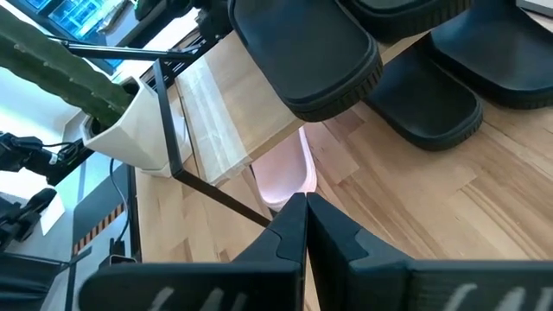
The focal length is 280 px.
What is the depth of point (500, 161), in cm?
27.3
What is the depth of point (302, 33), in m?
0.238
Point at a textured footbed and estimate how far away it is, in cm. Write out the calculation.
Location: (429, 107)
Opposite edges: (401, 134), (448, 76)
Size in pixels = √((448 - 401)² + (134 - 76)²) = 75 px
Actual size ≈ 8.3 cm
Distance = focal length × actual size / size in pixels = 280 × 8.3 / 75 = 31.0 cm
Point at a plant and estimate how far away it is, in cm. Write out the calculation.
Location: (35, 57)
Opposite edges: (43, 88), (67, 51)
Size in pixels = √((67 - 43)² + (88 - 51)²) = 44 px
Actual size ≈ 6.1 cm
Distance = focal length × actual size / size in pixels = 280 × 6.1 / 44 = 38.8 cm
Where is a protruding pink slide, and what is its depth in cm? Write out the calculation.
Location: (285, 173)
Opposite edges: (258, 186), (311, 157)
Size in pixels = √((311 - 258)² + (186 - 157)²) = 60 px
Actual size ≈ 8.3 cm
Distance = focal length × actual size / size in pixels = 280 × 8.3 / 60 = 38.7 cm
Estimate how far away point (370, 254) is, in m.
0.061
